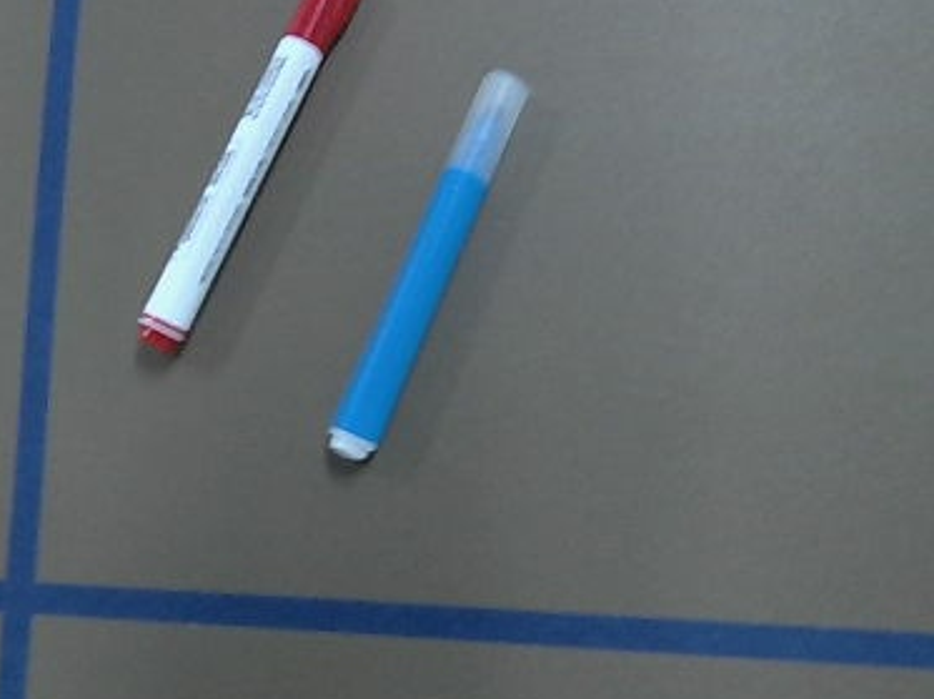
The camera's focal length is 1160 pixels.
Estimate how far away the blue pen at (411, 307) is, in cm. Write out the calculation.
True size ~ 13.4 cm
Edges: (346, 457), (513, 73)
Apparent size = sqrt((513 - 346)**2 + (457 - 73)**2) = 419 px
Depth = focal length * true size / apparent size = 1160 * 13.4 / 419 = 37.1 cm
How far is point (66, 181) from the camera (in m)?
0.400
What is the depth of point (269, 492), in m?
0.365
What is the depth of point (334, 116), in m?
0.390
